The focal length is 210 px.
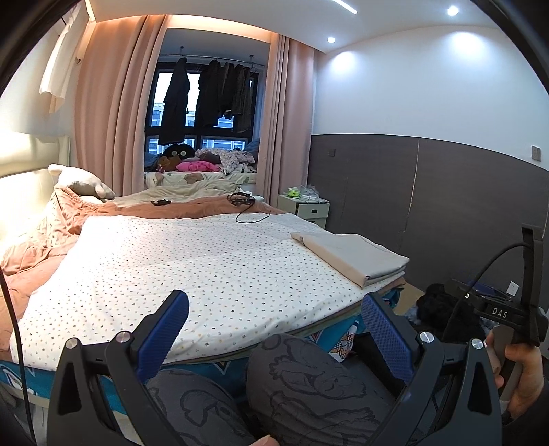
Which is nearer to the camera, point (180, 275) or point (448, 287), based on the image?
point (180, 275)

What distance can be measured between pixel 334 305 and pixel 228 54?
9.861 ft

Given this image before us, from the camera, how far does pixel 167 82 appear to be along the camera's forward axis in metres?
2.016

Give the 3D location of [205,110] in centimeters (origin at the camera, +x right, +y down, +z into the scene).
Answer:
(-80.7, -146.8, 215.5)

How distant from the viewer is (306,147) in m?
2.296

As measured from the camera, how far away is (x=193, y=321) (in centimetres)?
40.5

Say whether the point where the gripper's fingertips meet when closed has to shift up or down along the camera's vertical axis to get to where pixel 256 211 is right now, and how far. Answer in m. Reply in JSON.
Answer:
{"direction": "up", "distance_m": 0.166}

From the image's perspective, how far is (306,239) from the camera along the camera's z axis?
79.5 centimetres

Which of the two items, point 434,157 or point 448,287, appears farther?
point 434,157

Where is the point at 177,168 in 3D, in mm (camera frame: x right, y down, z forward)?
(-1026, -695, 2065)

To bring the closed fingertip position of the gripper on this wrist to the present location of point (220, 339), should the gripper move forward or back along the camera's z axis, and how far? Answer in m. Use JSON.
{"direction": "forward", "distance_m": 0.243}

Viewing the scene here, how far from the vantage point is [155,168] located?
2052 millimetres

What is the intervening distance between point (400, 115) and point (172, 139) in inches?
91.28

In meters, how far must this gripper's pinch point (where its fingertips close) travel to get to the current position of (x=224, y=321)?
0.345

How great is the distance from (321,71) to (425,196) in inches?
77.07

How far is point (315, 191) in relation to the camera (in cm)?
230.6

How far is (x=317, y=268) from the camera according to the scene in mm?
661

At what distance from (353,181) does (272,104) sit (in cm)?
114.0

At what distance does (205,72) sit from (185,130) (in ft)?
2.685

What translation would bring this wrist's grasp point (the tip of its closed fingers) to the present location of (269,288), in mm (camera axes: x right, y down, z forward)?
(-8, 114, 421)

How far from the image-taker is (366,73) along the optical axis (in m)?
1.491

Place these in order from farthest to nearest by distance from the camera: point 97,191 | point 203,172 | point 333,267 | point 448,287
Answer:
1. point 203,172
2. point 97,191
3. point 448,287
4. point 333,267

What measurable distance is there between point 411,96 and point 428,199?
33.82 inches

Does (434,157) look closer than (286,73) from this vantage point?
Yes

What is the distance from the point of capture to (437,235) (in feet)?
3.710

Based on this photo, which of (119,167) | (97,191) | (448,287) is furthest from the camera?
(119,167)

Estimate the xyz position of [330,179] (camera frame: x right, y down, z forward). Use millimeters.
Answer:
(607, -552, 2099)
